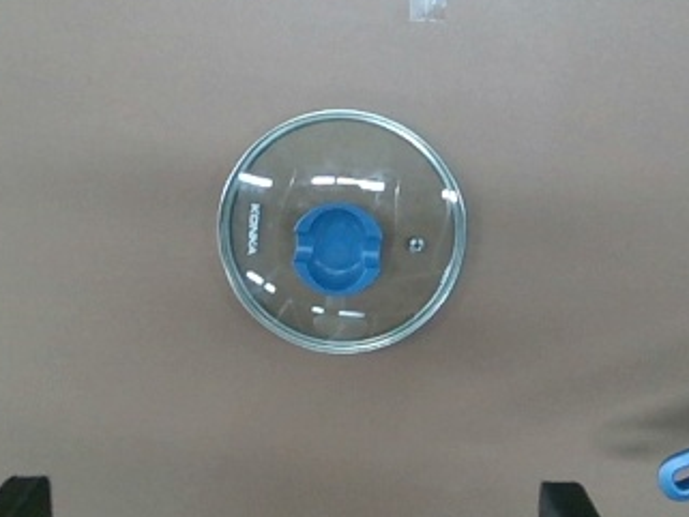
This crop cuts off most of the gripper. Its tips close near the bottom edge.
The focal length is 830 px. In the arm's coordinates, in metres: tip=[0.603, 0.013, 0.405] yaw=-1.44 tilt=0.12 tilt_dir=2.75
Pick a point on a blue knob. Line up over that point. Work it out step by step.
Blue knob: at (338, 249)
Going straight down, the gripper lands at: (374, 156)
Error right in the image ≈ -0.023 m
Error up in the image ≈ -0.051 m
Image right, in the arm's axes = (cos(yaw), sin(yaw)) = (cos(-1.44), sin(-1.44)) = (0.130, -0.991)
Image up, in the arm's axes = (-sin(yaw), cos(yaw)) = (0.991, 0.130)
Move = error right × image right + error up × image up = -0.023 × (0.130, -0.991) + (-0.051) × (0.991, 0.130) = (-0.054, 0.016) m
New position = tip + move = (0.603, 0.013) + (-0.054, 0.016) = (0.549, 0.029) m
Distance to move = √((-0.054)² + 0.016²) = 0.056 m
Already lined up (within 0.02 m)? 0.056 ≥ 0.02, so no
